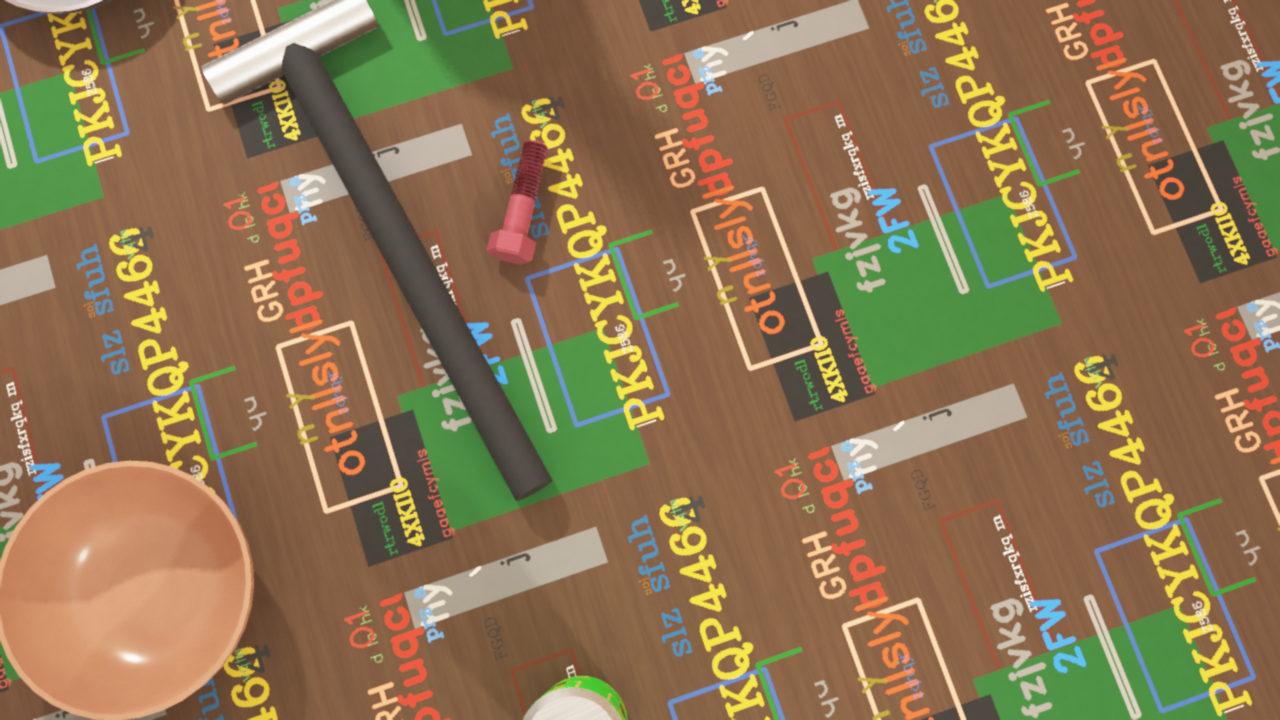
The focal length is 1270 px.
the bowl near <124, 590> distance from viewpoint (cm) ... 75.0
distance from camera to the bolt near <520, 208> (cm) ... 78.2
the hammer near <383, 216> camera range (cm) ... 77.5
sensor-to-pixel <338, 544> distance (cm) ... 76.0
measured depth of pixel <89, 549> (cm) ... 74.8
pixel <1158, 469> distance from lens (cm) ... 77.3
